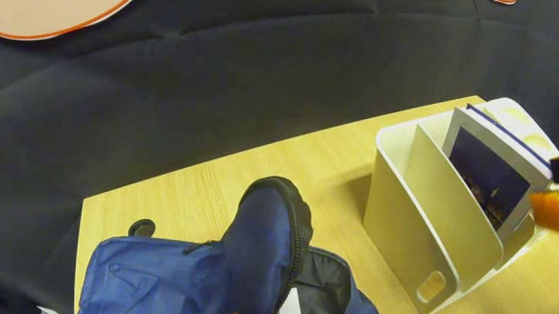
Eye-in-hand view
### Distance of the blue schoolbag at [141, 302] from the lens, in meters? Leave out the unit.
0.314

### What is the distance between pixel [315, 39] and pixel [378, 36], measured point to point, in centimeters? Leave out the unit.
13.7

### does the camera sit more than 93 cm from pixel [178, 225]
No.

